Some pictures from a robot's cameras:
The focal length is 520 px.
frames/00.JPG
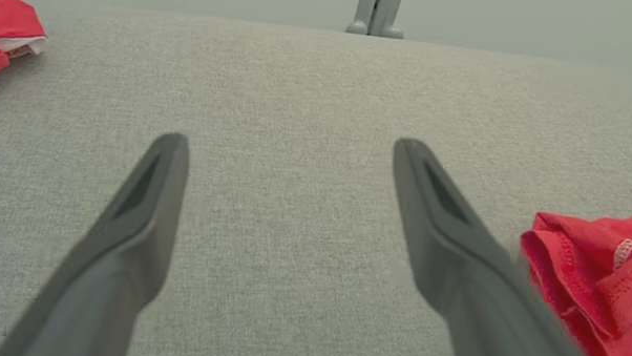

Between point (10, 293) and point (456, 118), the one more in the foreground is point (10, 293).
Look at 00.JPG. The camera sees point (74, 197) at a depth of 28.0cm.
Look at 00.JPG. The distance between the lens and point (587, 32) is 101.6cm.
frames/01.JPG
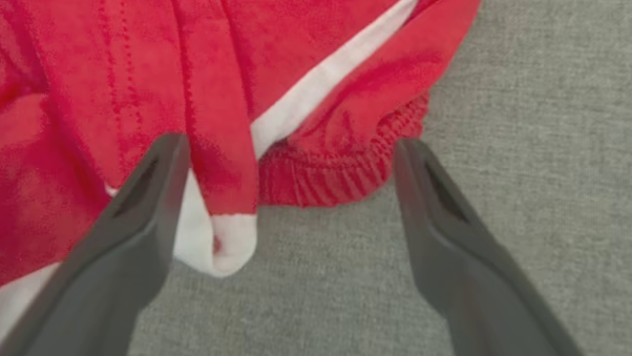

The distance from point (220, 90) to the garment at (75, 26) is 3.9cm.
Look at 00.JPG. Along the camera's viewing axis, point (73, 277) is 7.1cm out.
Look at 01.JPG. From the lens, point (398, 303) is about 13.9cm away.
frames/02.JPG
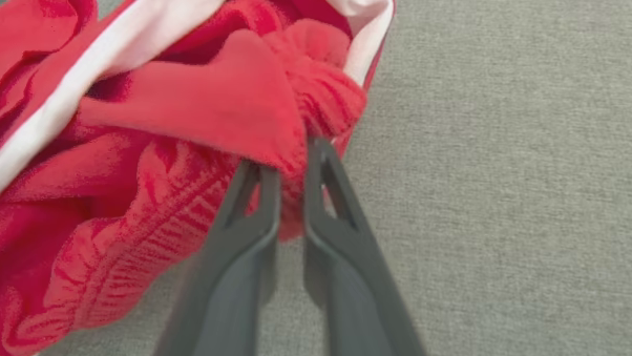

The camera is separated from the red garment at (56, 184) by 14.0cm.
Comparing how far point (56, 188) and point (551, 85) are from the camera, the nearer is point (56, 188).
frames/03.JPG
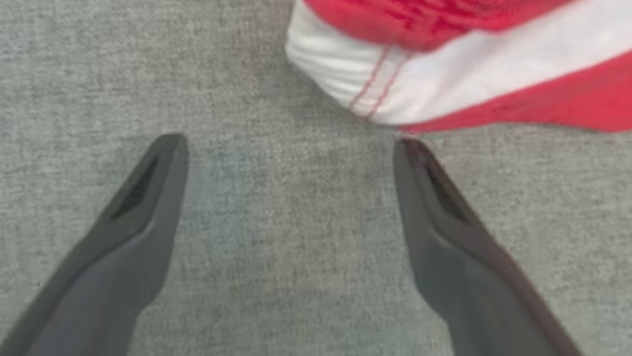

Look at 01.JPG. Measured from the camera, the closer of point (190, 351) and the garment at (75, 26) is the garment at (75, 26).
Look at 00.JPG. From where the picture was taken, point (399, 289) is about 28.7cm away.
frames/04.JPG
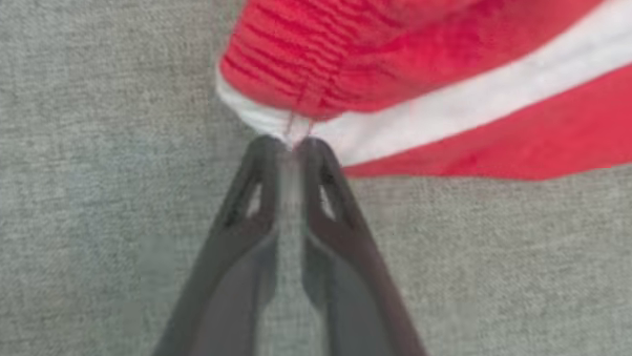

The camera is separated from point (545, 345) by 14.5cm.
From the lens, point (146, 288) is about 12.0cm away.
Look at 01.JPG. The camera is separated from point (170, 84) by 11.8cm.
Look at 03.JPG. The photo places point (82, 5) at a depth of 10.4cm.
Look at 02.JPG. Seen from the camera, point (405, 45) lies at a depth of 26.1cm.
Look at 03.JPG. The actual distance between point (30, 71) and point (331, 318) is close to 8.6cm.
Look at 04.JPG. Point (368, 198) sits 12.8cm from the camera.
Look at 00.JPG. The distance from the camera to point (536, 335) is 6.9cm.
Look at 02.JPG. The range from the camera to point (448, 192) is 21.9cm.
